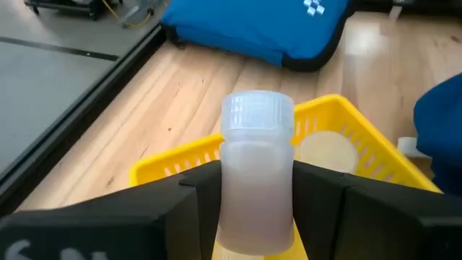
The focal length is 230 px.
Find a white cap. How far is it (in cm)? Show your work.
Location: (255, 109)
Opposite edges: (222, 112), (294, 114)
Size in the image = √((294 - 222)² + (114 - 112)²) = 72 px
Physical size ≈ 3.0 cm
Distance from the camera = focal length · physical size / size in the image = 230 · 3.0 / 72 = 9.6 cm
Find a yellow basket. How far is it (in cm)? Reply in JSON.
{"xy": [328, 113], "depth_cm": 17.0}
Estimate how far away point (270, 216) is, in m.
0.094
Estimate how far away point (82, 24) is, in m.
2.216
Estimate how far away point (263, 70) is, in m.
0.280
